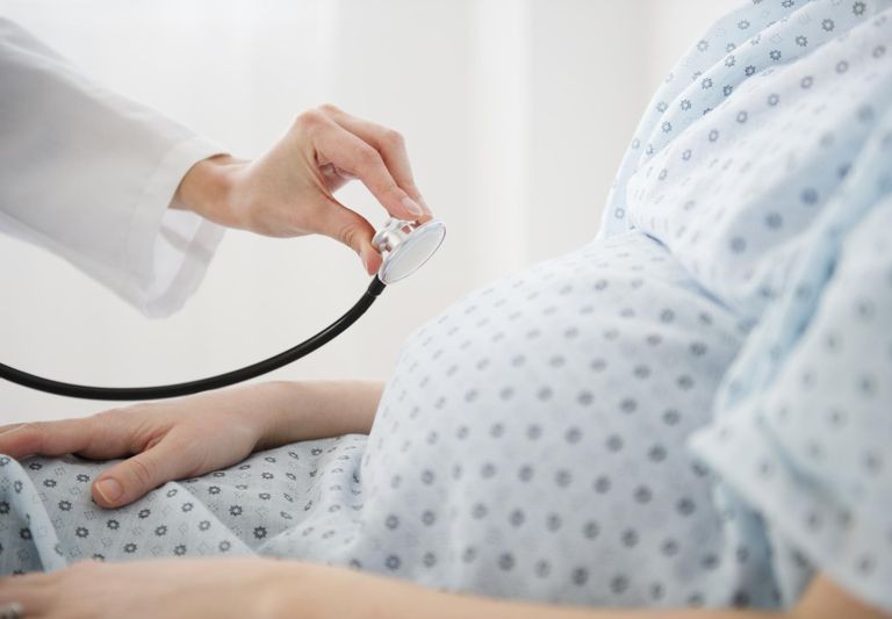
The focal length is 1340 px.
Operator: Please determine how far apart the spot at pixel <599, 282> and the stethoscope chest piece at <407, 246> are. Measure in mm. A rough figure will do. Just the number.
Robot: 147
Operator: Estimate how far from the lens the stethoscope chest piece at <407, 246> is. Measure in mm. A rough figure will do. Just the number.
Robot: 736
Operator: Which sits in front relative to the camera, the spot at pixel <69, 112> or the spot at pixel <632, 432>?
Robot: spot at pixel <632, 432>
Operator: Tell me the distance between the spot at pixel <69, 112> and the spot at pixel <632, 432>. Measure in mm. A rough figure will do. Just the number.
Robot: 474
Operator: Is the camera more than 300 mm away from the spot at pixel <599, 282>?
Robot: yes
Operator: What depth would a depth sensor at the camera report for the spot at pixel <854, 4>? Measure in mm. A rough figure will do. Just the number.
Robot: 664
